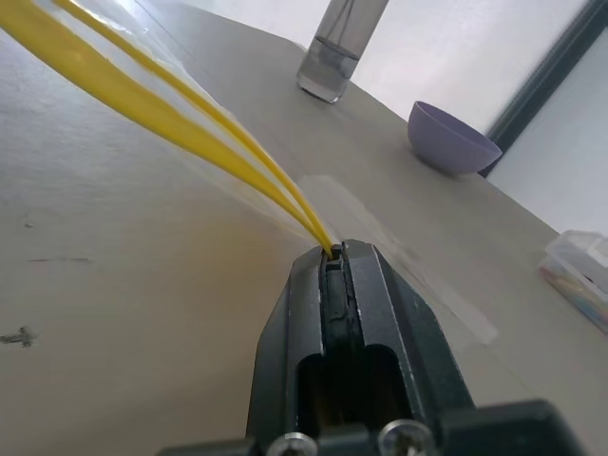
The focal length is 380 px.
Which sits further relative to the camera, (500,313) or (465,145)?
(465,145)

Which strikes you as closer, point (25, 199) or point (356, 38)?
point (25, 199)

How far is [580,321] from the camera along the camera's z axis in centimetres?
35.3

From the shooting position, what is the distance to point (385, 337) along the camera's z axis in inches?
2.44

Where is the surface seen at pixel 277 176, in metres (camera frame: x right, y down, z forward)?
(-0.006, -0.012, 0.091)

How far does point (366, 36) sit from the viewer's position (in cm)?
49.7

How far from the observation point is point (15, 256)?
0.132 metres

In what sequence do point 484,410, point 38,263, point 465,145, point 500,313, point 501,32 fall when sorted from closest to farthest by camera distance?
point 484,410
point 38,263
point 500,313
point 465,145
point 501,32

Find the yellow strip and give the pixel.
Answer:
(172, 104)

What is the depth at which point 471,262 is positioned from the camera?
345 mm

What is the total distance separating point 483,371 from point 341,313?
19.3cm

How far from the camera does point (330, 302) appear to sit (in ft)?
0.237

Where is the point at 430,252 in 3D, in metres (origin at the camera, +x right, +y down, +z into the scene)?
(0.109, 0.022, 0.315)

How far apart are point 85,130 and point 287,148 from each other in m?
0.174

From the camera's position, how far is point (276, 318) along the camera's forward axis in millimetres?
71

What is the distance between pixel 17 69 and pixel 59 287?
164 millimetres

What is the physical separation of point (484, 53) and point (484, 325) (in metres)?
0.768

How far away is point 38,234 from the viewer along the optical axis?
0.471 ft
